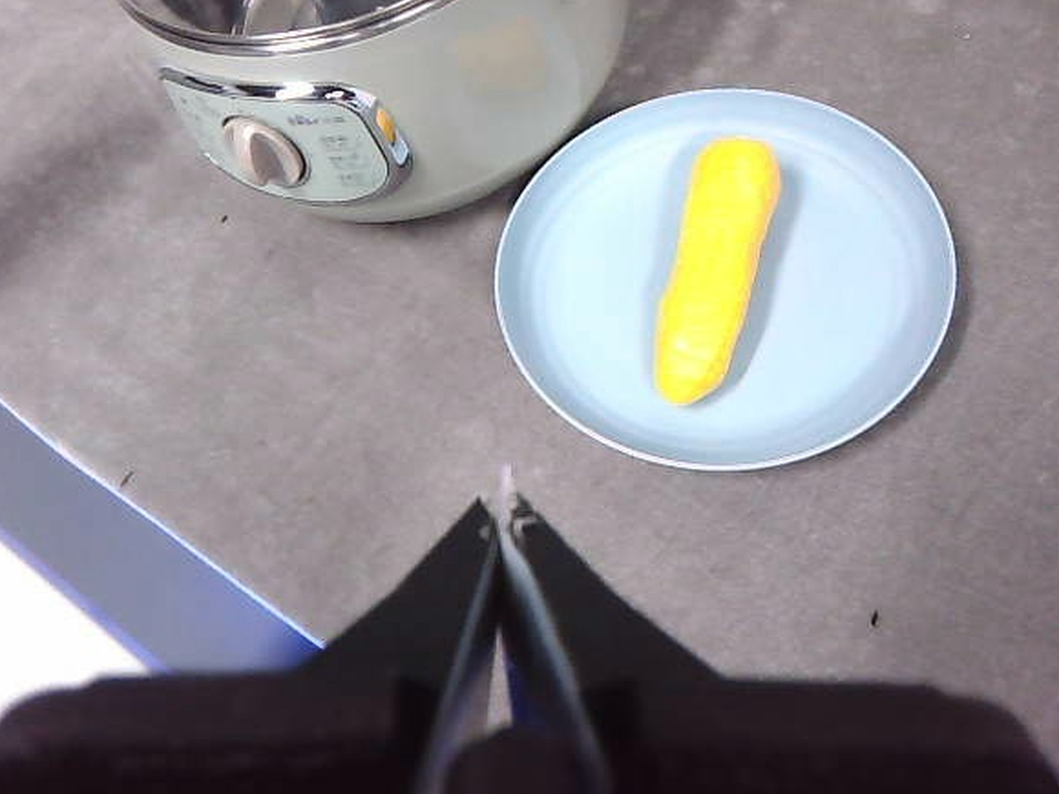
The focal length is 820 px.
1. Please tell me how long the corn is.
12.8cm
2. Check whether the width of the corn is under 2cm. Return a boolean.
false
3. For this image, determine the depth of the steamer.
33.2cm
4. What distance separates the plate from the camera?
37.2cm
